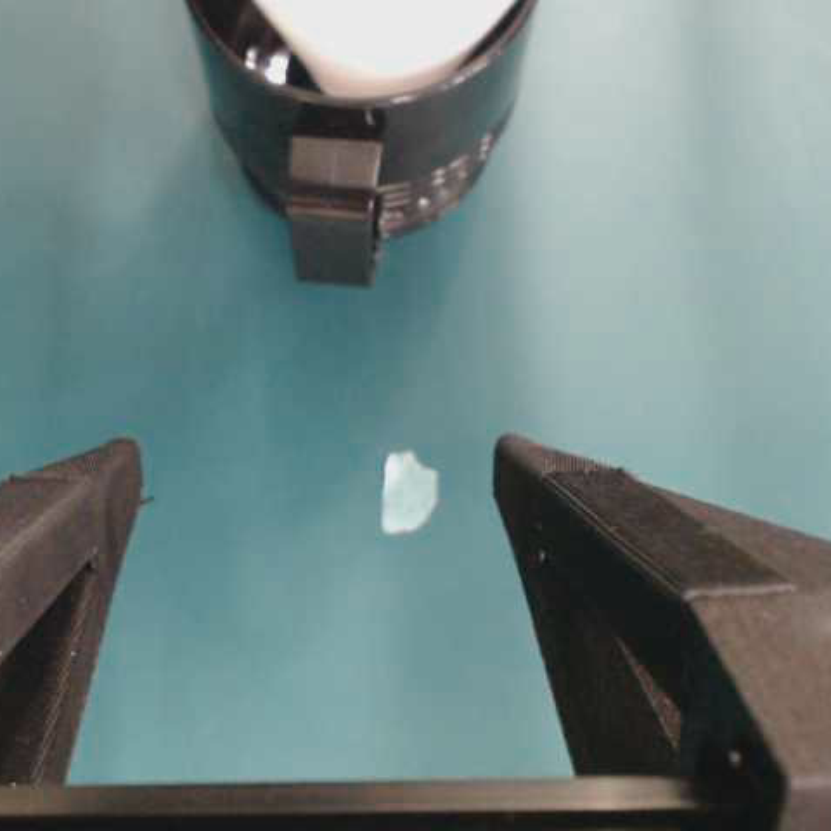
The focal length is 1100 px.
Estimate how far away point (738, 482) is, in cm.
24.2
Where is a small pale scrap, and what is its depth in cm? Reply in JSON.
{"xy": [411, 485], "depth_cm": 24.4}
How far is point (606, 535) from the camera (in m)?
0.12
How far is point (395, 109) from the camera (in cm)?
20.0
